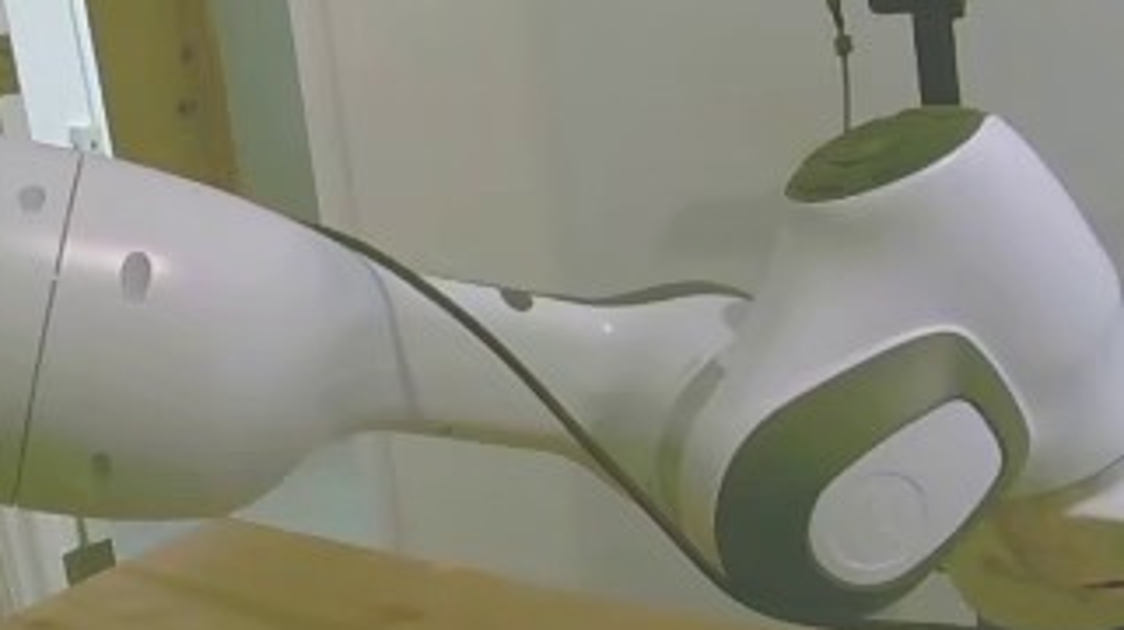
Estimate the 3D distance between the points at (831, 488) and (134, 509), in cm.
21.2
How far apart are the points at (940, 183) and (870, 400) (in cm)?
7.3
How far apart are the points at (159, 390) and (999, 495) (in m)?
0.268
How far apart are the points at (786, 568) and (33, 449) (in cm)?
23.4
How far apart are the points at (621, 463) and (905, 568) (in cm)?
11.6
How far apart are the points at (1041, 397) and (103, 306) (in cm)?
30.3
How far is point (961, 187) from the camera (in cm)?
43.4
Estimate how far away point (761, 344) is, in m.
0.454
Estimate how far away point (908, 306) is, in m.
0.441
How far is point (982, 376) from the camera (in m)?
0.436
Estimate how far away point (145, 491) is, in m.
0.388
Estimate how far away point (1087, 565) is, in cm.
48.5
